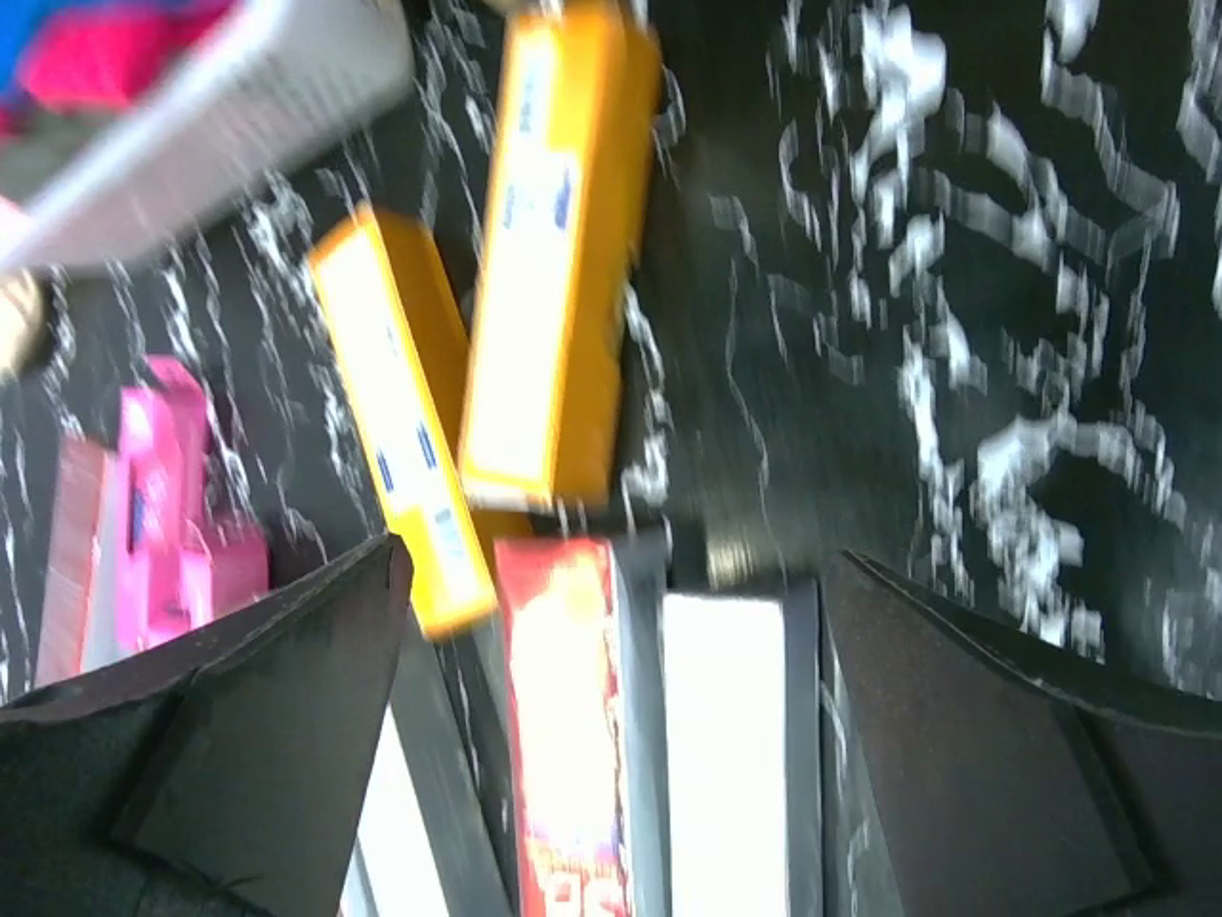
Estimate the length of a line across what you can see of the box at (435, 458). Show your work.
Actual size: about 18.9 cm
Edge pixels: (356, 213), (486, 613)
Apparent size = sqrt((486 - 356)^2 + (613 - 213)^2) = 421 px
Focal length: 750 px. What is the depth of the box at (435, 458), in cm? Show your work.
Depth = focal length * actual size / apparent size = 750 * 18.9 / 421 = 33.7 cm
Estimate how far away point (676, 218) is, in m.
0.302
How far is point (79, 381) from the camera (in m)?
0.552
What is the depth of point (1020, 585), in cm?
24.2
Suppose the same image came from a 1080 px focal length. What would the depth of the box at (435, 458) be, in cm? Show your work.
Depth = focal length * actual size / apparent size = 1080 * 18.9 / 421 = 48.5 cm
